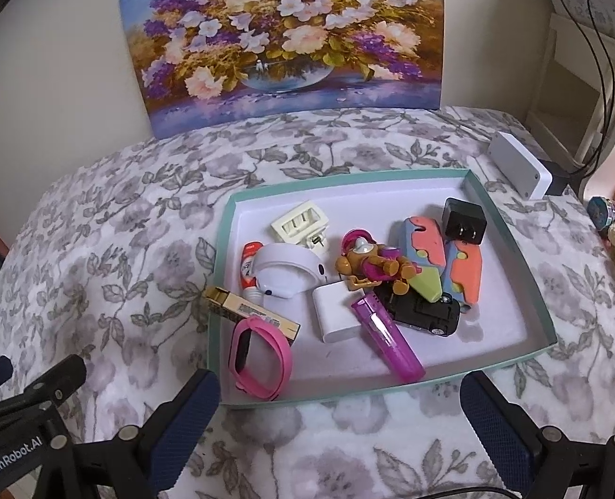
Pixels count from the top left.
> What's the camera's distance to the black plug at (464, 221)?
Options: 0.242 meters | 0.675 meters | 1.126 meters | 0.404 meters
0.242 meters
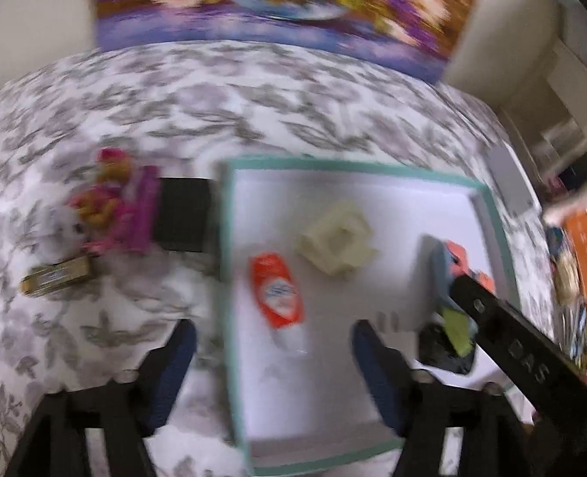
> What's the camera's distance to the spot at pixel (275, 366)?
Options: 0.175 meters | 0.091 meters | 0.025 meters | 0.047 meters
0.175 meters
